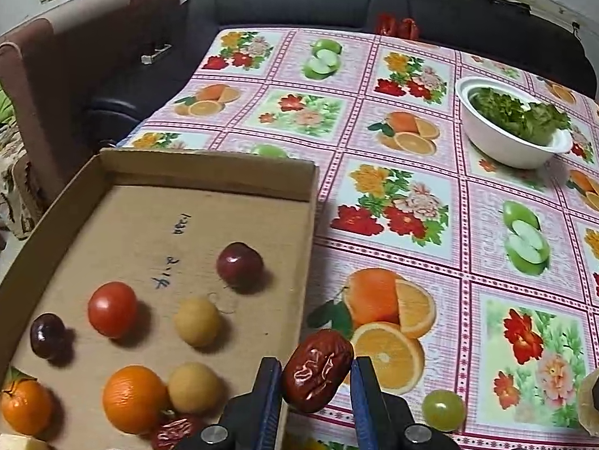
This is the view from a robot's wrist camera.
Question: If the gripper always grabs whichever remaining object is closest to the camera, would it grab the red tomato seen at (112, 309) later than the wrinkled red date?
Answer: Yes.

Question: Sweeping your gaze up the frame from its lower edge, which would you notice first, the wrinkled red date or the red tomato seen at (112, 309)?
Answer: The wrinkled red date.

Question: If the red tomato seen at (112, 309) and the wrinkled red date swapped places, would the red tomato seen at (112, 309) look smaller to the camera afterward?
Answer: No.

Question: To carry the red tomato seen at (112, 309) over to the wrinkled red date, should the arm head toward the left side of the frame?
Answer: No.

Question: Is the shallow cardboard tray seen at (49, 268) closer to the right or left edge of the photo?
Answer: Left.

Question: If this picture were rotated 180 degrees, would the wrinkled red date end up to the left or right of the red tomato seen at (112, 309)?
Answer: Left.

